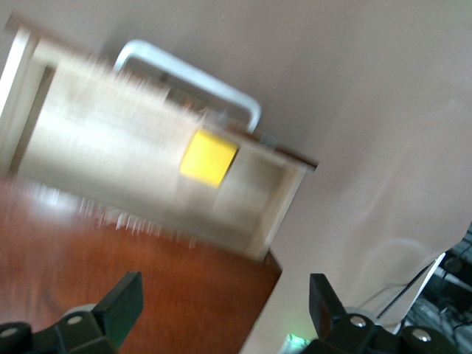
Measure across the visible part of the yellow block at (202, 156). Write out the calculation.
True size ~ 6.0 cm
Edges: (187, 149), (228, 168)
Apparent size = sqrt((228 - 187)**2 + (168 - 149)**2) = 45 px
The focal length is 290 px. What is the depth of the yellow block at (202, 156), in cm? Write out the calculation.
Distance = focal length * true size / apparent size = 290 * 6.0 / 45 = 38.7 cm
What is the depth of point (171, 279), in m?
0.306
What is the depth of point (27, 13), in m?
0.393
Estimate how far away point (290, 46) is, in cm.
47.5
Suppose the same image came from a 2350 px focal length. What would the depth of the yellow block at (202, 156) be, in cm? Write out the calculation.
Distance = focal length * true size / apparent size = 2350 * 6.0 / 45 = 313.3 cm
